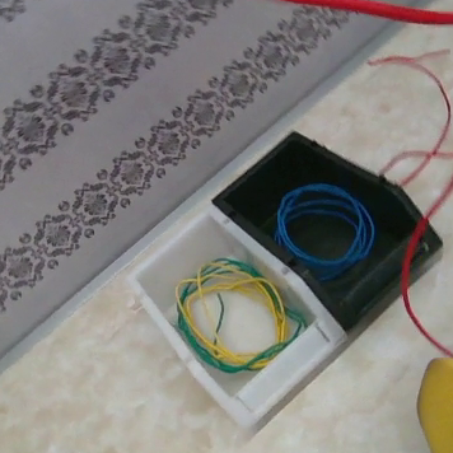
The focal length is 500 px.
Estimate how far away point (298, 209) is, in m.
0.554
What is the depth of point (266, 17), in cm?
62.2
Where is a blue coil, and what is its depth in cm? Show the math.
Pixel: (323, 230)
Endpoints: (287, 195), (362, 260)
Apparent span = √((362 − 287)² + (260 − 195)²) = 99 px
Physical span ≈ 9.9 cm
Depth = focal length × physical span ÷ apparent span = 500 × 9.9 ÷ 99 = 50.0 cm
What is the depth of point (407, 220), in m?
0.450
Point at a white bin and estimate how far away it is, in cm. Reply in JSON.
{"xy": [152, 272], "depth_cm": 51.8}
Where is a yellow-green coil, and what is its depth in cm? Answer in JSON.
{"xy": [238, 316], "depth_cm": 51.7}
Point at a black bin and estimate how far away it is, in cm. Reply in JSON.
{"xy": [246, 195], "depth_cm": 53.8}
